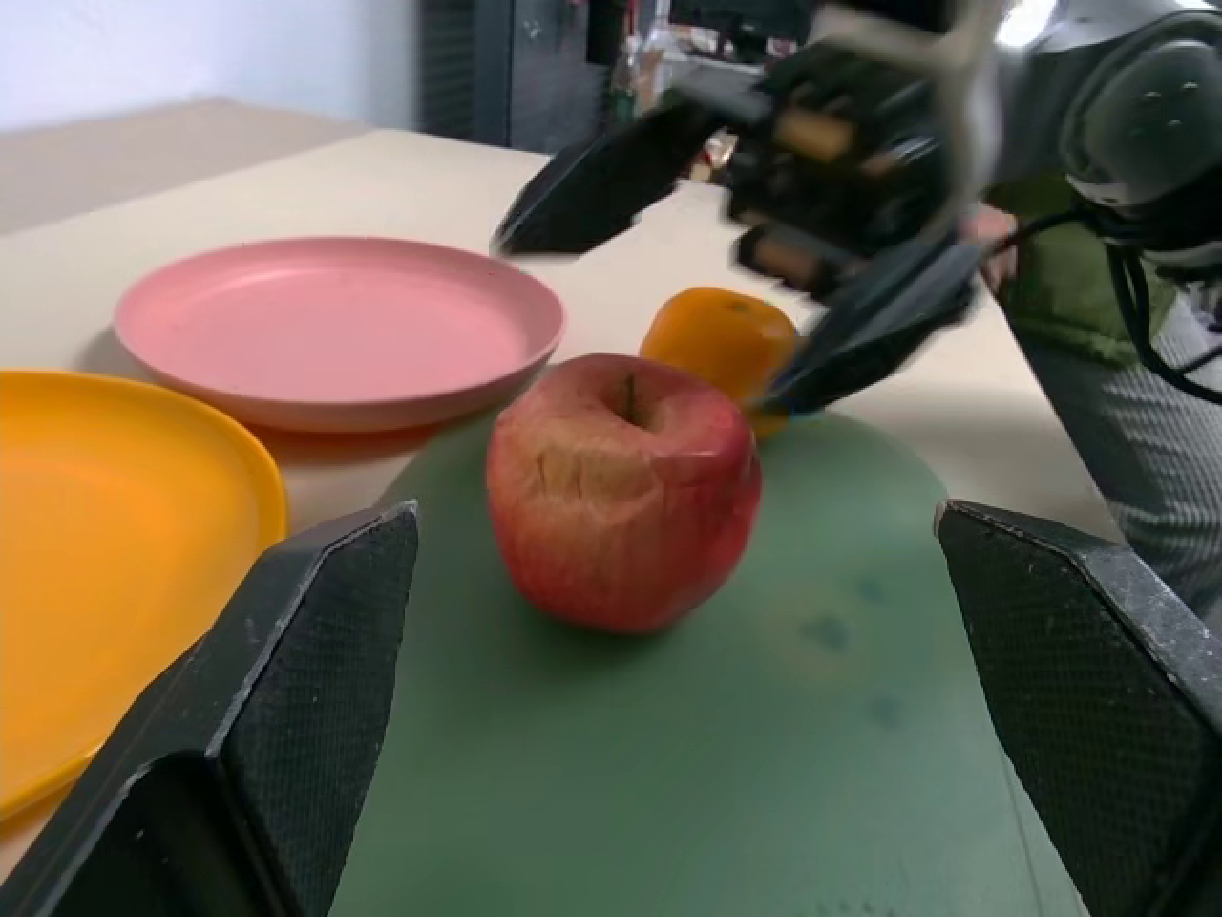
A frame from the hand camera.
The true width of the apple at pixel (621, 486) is 7.3 centimeters.
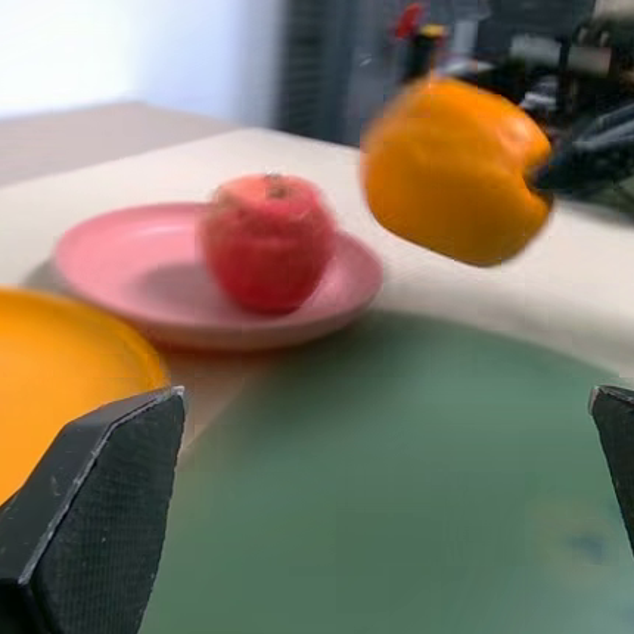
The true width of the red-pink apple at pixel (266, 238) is 7.2 centimeters.
